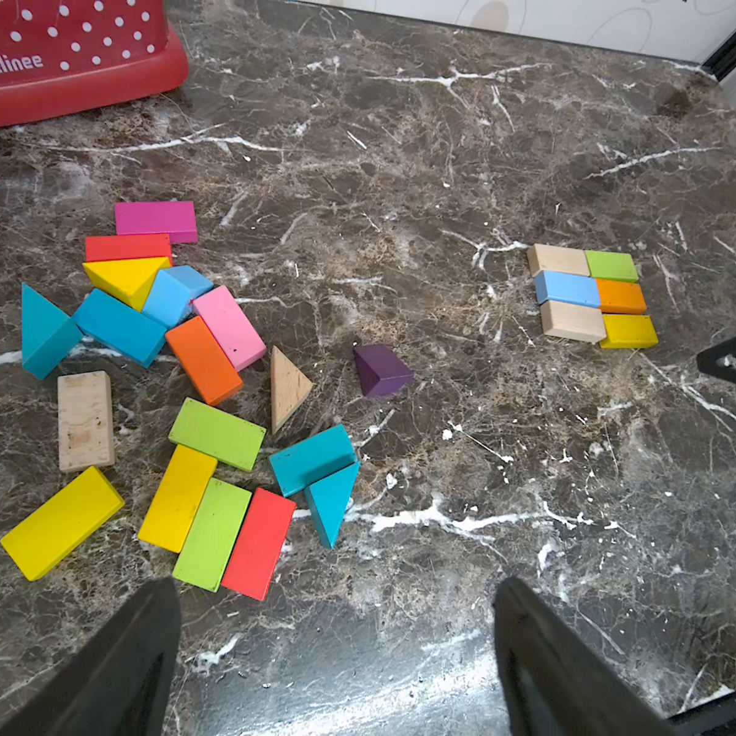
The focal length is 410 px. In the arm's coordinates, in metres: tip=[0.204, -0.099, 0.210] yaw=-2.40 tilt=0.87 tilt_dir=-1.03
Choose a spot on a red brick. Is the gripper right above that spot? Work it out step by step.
Red brick: pixel (260, 544)
Going straight down, the gripper lands at: (268, 563)
Gap right in the picture ~ -0.005 m
Gap up in the picture ~ 0.010 m
Picture right, in the arm's axes = (cos(yaw), sin(yaw)) = (cos(-2.40), sin(-2.40)) = (-0.737, -0.675)
Picture up, in the arm's axes = (-sin(yaw), cos(yaw)) = (0.675, -0.737)
Move = gap right * picture right + gap up * picture up = -0.005 * (-0.737, -0.675) + 0.010 * (0.675, -0.737) = (0.010, -0.004) m
Goal = tip + move = (0.204, -0.099) + (0.010, -0.004) = (0.214, -0.103) m
Distance to move = sqrt(0.010**2 + (-0.004)**2) = 0.011 m
Lined up (within 0.02 m)? 0.011 < 0.02, so yes
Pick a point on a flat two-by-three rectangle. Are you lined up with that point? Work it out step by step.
Flat two-by-three rectangle: pixel (590, 295)
Going straight down, the gripper lands at: (268, 563)
Gap right in the picture ~ 0.309 m
Gap up in the picture ~ 0.223 m
Picture right, in the arm's axes = (cos(yaw), sin(yaw)) = (cos(-2.40), sin(-2.40)) = (-0.737, -0.675)
Picture up, in the arm's axes = (-sin(yaw), cos(yaw)) = (0.675, -0.737)
Move = gap right * picture right + gap up * picture up = 0.309 * (-0.737, -0.675) + 0.223 * (0.675, -0.737) = (-0.077, -0.373) m
Goal = tip + move = (0.204, -0.099) + (-0.077, -0.373) = (0.127, -0.472) m
Distance to move = sqrt((-0.077)**2 + (-0.373)**2) = 0.381 m
Lined up (within 0.02 m)? 0.381 >= 0.02, so no
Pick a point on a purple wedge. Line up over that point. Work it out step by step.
Purple wedge: pixel (380, 371)
Going straight down, the gripper lands at: (268, 563)
Gap right in the picture ~ 0.077 m
Gap up in the picture ~ 0.124 m
Picture right, in the arm's axes = (cos(yaw), sin(yaw)) = (cos(-2.40), sin(-2.40)) = (-0.737, -0.675)
Picture up, in the arm's axes = (-sin(yaw), cos(yaw)) = (0.675, -0.737)
Move = gap right * picture right + gap up * picture up = 0.077 * (-0.737, -0.675) + 0.124 * (0.675, -0.737) = (0.027, -0.143) m
Goal = tip + move = (0.204, -0.099) + (0.027, -0.143) = (0.231, -0.242) m
Distance to move = sqrt(0.027**2 + (-0.143)**2) = 0.146 m
Lined up to begin with (within 0.02 m)? 0.146 >= 0.02, so no
